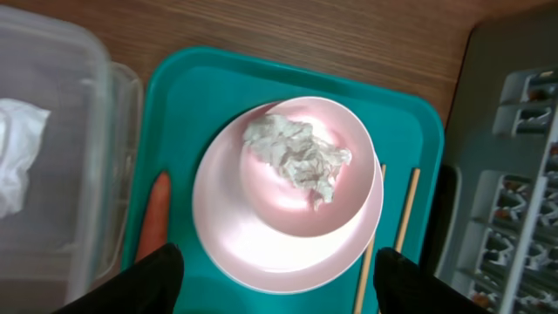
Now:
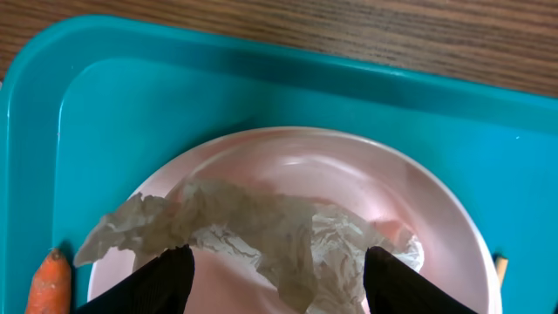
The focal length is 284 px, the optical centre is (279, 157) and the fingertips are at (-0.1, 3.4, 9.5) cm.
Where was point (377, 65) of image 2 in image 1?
[318, 73]
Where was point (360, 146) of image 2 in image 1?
[327, 104]
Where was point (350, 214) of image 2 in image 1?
[321, 139]
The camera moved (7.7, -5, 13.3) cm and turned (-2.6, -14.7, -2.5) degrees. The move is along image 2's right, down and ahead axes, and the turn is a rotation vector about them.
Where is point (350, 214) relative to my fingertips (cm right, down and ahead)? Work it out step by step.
Same point in image 1: (321, 139)
Lens distortion: small
Without the rotation = (321, 139) rotated by (2.6, 14.7, 2.5) degrees = (402, 128)
Shift in y = 128 − 214 = -86 px
Pixels from centre = 128 − 157 = -29 px
Depth = (focal length × move down − pixels from centre × move ahead) / shift = (284 × (-5) − (-29) × 13.3) / (-86) = (-1420 − (-385.7)) / (-86) = -1034.3 / (-86) = 12.0 cm
Right of the camera = (x − centre x) × depth / focal length = (350 − 279) × 12.0 / 284 = 3.0 cm
Down from the camera = (y − centre y) × depth / focal length = (214 − 157) × 12.0 / 284 = 2.4 cm
Offset = (right, down, depth) − fingertips = (3.0, 2.4, 12.0) − (-0.1, 3.4, 9.5) = (3.1, -1.0, 2.5) cm
Between the fingers? no
